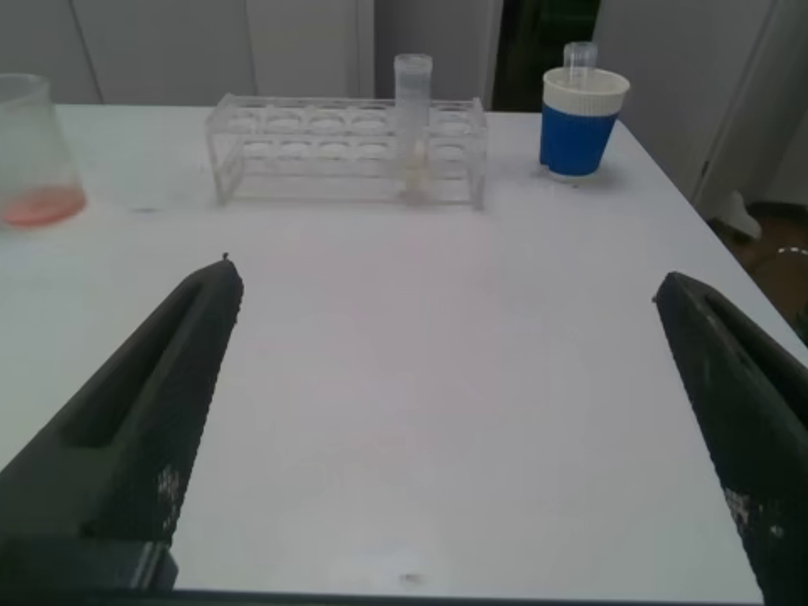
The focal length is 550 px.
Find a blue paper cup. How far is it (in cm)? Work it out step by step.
Position in the image: (581, 110)
Edges: (543, 121), (614, 125)
Size in pixels = sqrt((614 - 543)**2 + (125 - 121)**2) = 71 px
Physical size ~ 6.4 cm
Distance from the camera = focal length * physical size / size in pixels = 550 * 6.4 / 71 = 49.6 cm
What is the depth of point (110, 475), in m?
0.070
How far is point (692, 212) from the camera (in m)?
0.496
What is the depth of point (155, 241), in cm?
44.4
